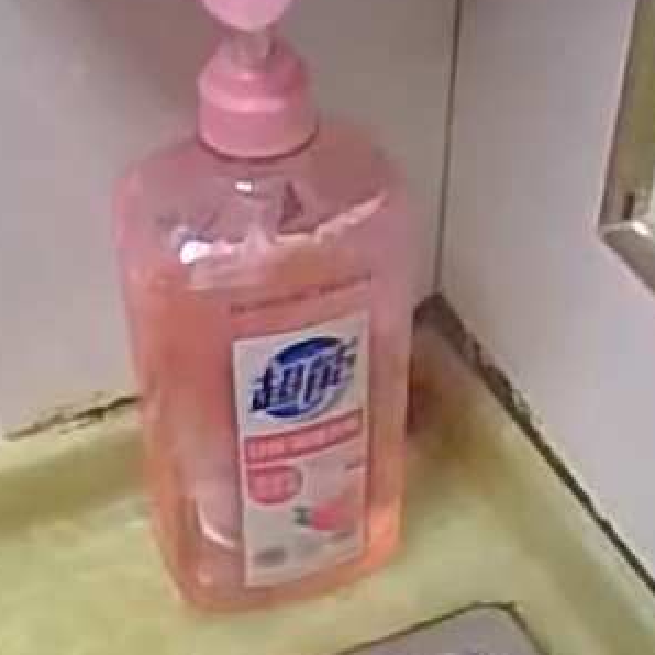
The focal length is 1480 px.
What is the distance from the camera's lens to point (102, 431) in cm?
60.1

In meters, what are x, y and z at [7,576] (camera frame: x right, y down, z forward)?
(-0.131, 0.102, 0.592)

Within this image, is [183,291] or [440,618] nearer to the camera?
[183,291]

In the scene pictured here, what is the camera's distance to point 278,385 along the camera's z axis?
0.496 metres

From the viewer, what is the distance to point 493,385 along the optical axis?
621 mm

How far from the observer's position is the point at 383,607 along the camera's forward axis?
1.905 feet

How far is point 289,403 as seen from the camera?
50.2 cm

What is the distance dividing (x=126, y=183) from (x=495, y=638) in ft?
0.744

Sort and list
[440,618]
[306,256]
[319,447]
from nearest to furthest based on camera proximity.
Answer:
1. [306,256]
2. [319,447]
3. [440,618]

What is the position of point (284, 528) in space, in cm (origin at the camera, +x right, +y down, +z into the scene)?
(-1.6, 7.5, 54.7)

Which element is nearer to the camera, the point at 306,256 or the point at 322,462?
the point at 306,256

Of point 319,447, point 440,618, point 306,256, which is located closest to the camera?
point 306,256

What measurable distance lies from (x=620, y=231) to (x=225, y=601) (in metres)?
0.208

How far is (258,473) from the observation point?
20.56 inches

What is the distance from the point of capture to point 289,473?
1.724 feet

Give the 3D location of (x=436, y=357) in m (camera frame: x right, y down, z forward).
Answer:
(0.047, 0.013, 0.656)

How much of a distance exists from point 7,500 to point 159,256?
0.176 meters

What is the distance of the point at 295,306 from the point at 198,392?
0.190 feet

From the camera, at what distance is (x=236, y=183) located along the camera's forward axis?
48.5cm

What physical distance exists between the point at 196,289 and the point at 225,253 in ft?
0.049

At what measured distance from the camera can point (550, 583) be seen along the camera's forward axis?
0.586m

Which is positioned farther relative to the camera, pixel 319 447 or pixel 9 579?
pixel 9 579

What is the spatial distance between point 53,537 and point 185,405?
0.401ft
